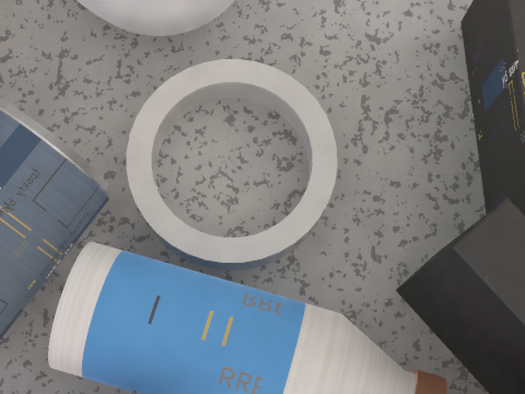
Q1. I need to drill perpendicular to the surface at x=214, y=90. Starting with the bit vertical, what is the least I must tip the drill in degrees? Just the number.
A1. 90

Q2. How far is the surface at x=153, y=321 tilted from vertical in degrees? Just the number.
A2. 88

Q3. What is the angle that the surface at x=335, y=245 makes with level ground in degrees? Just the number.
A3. 0

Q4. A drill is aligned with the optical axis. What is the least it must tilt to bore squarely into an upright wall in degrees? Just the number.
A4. 77

